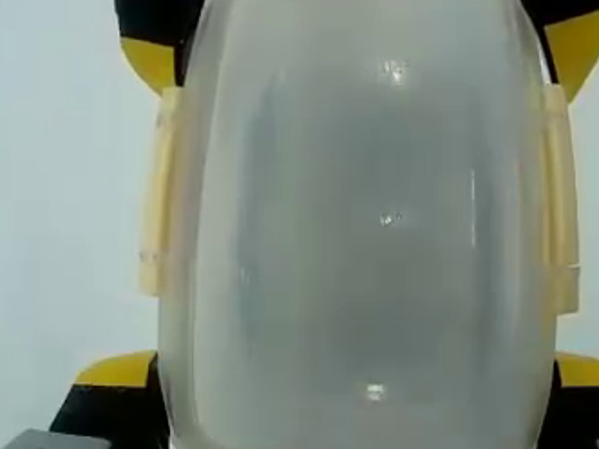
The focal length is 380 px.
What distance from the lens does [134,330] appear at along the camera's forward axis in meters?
0.18

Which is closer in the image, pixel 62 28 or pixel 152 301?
pixel 152 301

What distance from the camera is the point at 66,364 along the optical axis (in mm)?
197

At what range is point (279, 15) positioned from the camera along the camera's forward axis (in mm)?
128

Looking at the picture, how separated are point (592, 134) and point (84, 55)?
0.31 meters

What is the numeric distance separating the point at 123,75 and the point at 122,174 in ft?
0.21

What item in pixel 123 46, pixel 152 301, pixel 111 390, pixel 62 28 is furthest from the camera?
pixel 62 28

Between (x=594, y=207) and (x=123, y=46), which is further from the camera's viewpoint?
(x=594, y=207)

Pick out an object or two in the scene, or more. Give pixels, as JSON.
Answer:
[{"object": "white table", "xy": [0, 230]}, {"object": "clear container", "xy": [359, 219]}, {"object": "yellow latches", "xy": [560, 194]}]

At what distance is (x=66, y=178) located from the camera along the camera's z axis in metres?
0.21

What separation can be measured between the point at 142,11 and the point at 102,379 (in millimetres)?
101

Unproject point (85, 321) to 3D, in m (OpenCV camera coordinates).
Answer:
(-0.126, 0.058, 0.194)

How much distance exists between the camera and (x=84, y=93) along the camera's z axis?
0.702 ft

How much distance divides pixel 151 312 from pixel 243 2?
0.488 feet

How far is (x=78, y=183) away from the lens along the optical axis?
0.20 m

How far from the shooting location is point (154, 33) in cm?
10.0

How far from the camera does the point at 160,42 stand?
0.10 m

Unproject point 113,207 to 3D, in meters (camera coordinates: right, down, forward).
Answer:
(-0.104, -0.007, 0.196)
